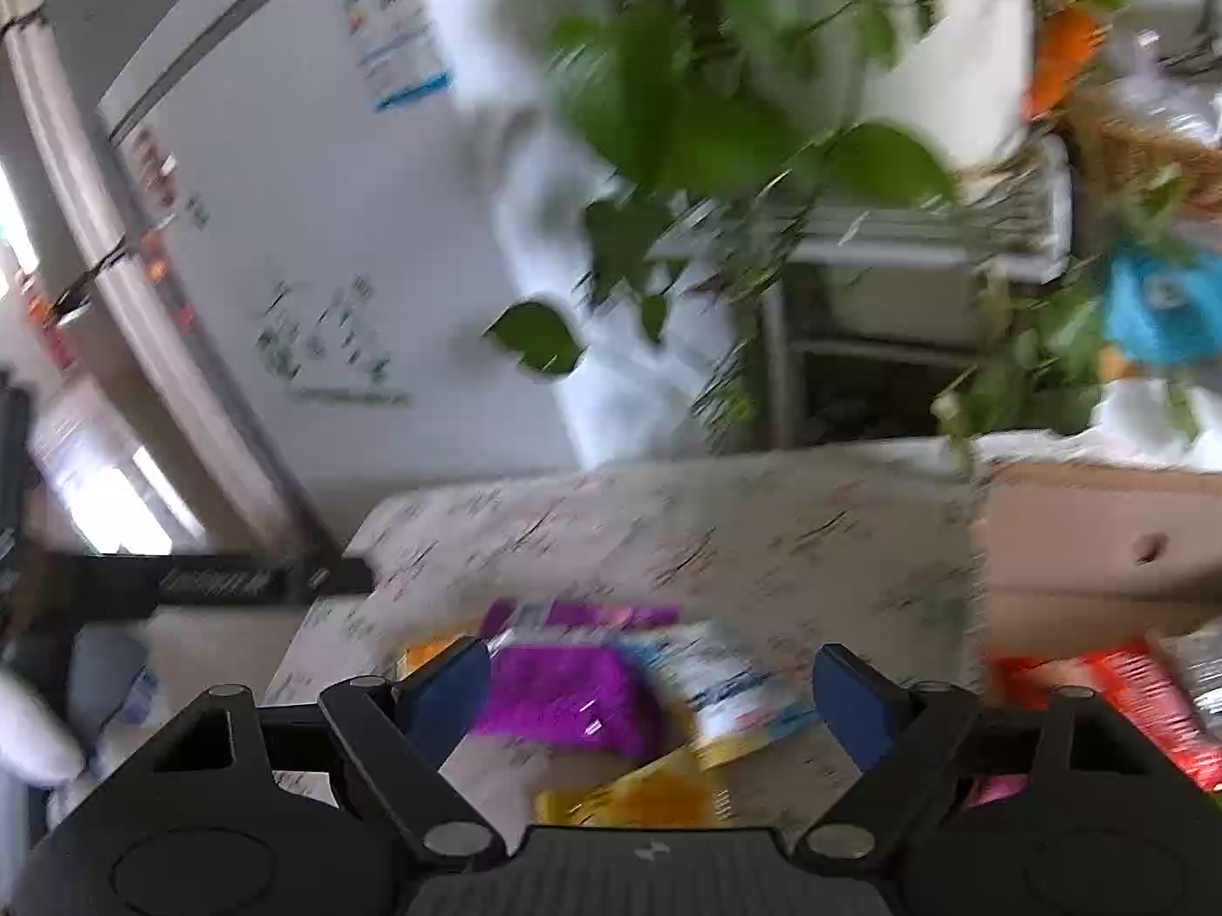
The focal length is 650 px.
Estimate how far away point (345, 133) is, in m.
0.329
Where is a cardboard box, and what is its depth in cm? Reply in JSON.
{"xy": [1094, 556], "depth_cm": 25.6}
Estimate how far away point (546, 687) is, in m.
0.288
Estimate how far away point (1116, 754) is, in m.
0.065
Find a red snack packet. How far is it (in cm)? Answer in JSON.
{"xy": [1128, 677], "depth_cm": 19.8}
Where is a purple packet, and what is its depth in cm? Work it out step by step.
Position in the image: (550, 693)
Edges: (565, 744), (582, 644)
Span in pixels = √((582 − 565)² + (744 − 644)²) = 101 px
True span ≈ 4.8 cm
Depth = focal length × true span ÷ span in pixels = 650 × 4.8 ÷ 101 = 30.9 cm
